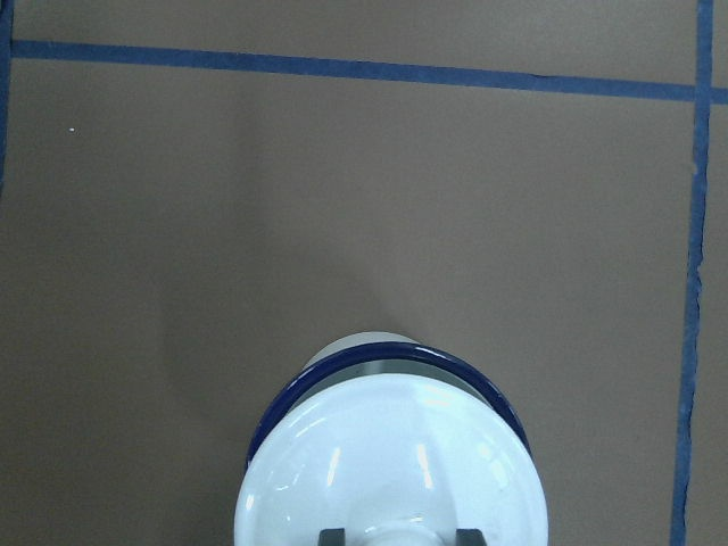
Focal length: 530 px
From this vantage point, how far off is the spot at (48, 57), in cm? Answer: 29.3
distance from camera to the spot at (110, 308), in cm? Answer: 29.6
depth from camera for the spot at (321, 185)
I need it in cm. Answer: 29.9
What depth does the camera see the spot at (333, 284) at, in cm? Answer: 30.0
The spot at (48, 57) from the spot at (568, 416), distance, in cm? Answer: 35.8
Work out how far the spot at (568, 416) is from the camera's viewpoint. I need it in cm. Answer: 30.7
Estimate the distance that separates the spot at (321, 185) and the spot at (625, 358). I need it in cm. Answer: 20.2
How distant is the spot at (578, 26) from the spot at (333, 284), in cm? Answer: 20.5
